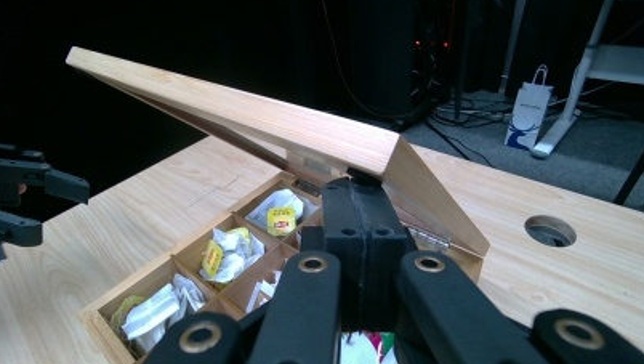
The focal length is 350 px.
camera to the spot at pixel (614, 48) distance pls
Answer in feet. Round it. 5 ft
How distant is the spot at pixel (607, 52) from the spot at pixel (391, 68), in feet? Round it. 3 ft
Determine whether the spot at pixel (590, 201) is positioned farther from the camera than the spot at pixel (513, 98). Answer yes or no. no
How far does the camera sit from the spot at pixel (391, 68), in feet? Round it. 5 ft
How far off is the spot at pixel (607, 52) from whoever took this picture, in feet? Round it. 5 ft
